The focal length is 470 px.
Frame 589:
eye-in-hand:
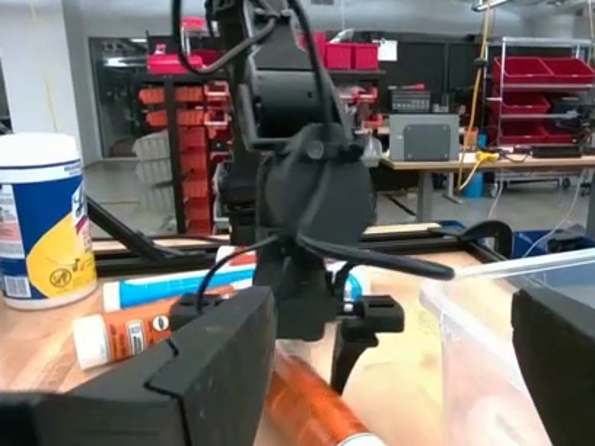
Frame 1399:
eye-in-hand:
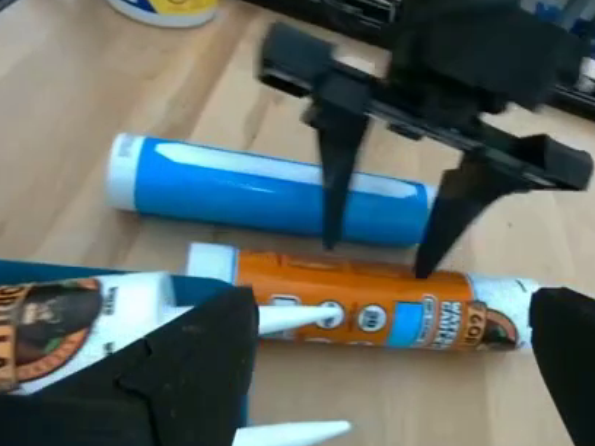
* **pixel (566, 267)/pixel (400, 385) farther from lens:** Pixel (566, 267)
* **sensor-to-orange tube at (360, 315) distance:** 26.0 cm
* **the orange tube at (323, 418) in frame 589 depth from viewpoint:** 31.2 cm
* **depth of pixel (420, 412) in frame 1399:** 26.9 cm
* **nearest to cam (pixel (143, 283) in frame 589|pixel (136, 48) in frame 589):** Pixel (143, 283) in frame 589
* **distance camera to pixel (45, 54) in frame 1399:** 39.2 cm
